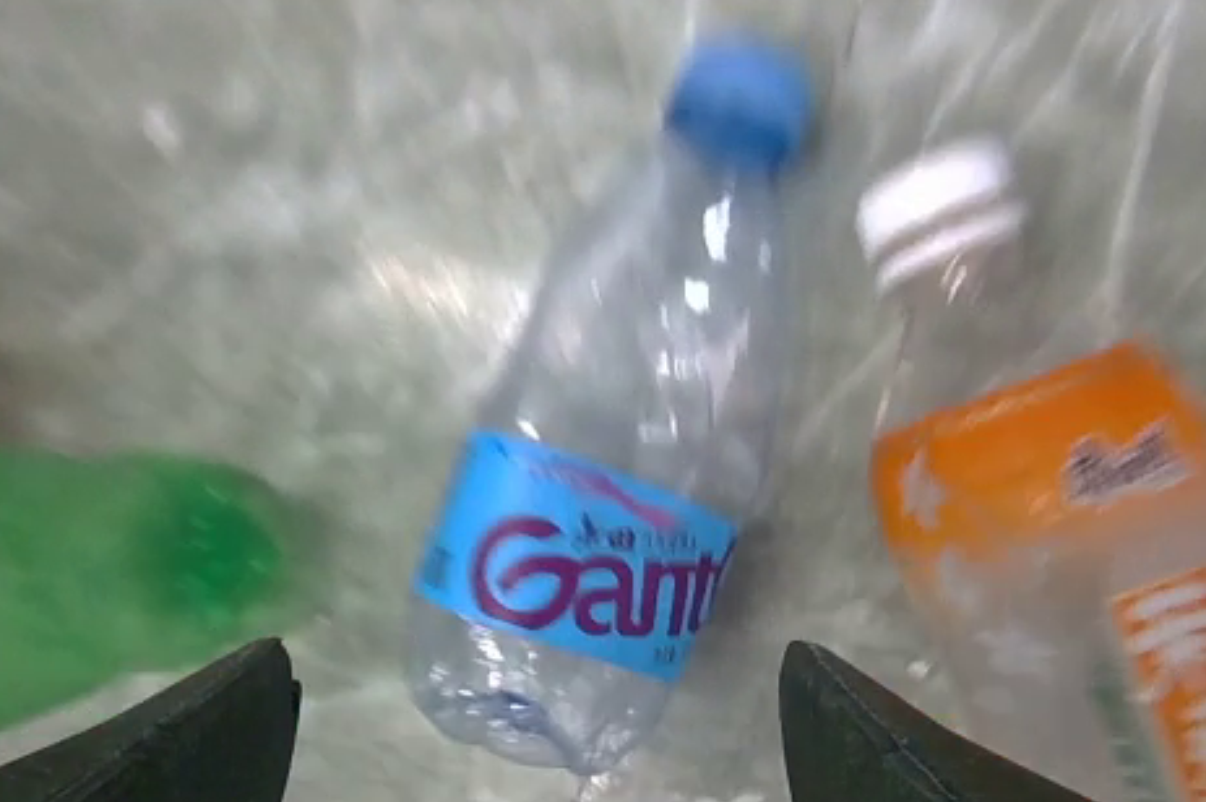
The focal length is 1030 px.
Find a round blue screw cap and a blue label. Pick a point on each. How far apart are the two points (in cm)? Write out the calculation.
Round blue screw cap: pixel (743, 97), depth ≈ 22.3 cm
Blue label: pixel (558, 548), depth ≈ 20.3 cm
Gap across the image ≈ 10.6 cm
Depth gap = 22.3 - 20.3 = 2.0 cm
Total distance = √(gap across the image² + depth gap²) = √(10.6² + 2.0²) = 10.8 cm
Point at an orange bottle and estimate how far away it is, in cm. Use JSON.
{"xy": [1051, 483], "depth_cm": 18.4}
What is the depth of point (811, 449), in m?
0.256
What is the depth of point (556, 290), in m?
0.270
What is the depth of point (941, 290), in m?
0.208
